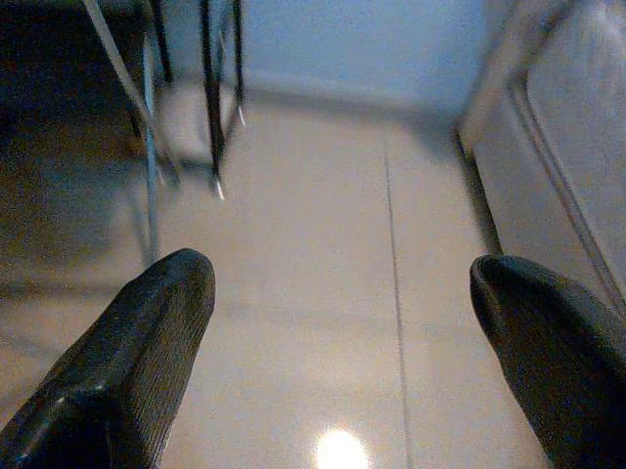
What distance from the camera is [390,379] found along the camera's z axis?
73.5 centimetres

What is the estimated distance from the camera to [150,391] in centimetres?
6.5

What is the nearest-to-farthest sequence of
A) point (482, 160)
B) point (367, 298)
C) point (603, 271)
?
point (603, 271) → point (367, 298) → point (482, 160)

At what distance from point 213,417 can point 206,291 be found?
0.659 meters

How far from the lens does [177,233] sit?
2.897ft

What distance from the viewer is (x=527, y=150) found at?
0.832m

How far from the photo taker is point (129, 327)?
6.4 centimetres

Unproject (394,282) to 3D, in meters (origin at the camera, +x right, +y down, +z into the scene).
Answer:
(0.177, 0.114, 0.861)

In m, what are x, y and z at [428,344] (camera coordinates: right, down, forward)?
(0.228, 0.226, 0.782)

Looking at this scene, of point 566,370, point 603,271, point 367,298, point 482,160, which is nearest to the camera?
point 566,370

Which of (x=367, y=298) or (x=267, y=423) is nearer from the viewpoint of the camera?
(x=267, y=423)

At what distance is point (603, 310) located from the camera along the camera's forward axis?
2.68 inches

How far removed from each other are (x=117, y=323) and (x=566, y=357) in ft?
0.248

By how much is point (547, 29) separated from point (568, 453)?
991 mm

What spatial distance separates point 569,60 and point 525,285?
87.6cm

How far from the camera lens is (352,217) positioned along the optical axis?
963 millimetres

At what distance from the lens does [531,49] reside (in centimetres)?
86.8

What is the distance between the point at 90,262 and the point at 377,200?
66.8 centimetres

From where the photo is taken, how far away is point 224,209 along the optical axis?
3.083 ft

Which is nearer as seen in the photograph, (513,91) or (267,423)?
(267,423)

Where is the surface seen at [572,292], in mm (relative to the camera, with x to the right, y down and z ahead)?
(47, 11, 72)

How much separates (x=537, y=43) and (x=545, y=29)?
2.9cm

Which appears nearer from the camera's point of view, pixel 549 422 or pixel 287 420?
pixel 549 422
